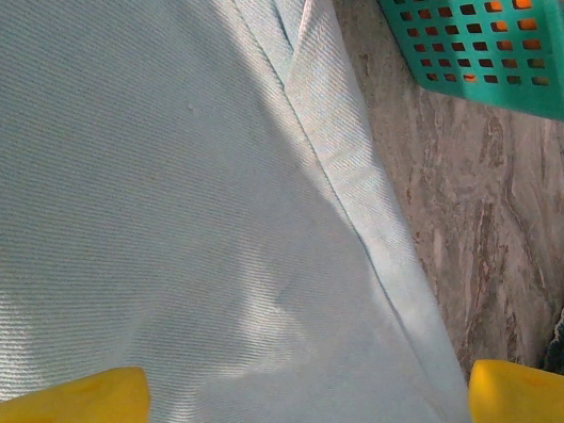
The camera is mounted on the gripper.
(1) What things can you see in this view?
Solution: I can see a large piece of fabric, a plastic basket with square holes, a streaky floor-like surface, a bit of something dark at the right edge, and two gripper fingertips.
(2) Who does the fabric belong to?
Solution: I can't tell from a photo.
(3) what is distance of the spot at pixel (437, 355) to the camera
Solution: 29.5 centimetres
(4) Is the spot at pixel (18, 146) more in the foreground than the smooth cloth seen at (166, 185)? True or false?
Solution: true
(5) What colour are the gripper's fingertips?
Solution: The gripper's fingertips are yellow.
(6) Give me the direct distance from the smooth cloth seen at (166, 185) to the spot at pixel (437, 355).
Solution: 24.4 centimetres
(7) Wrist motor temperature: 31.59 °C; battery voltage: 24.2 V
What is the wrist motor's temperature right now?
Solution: The wrist motor's temperature is 31.59 °C.
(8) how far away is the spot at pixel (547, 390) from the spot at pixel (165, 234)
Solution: 11.7 centimetres
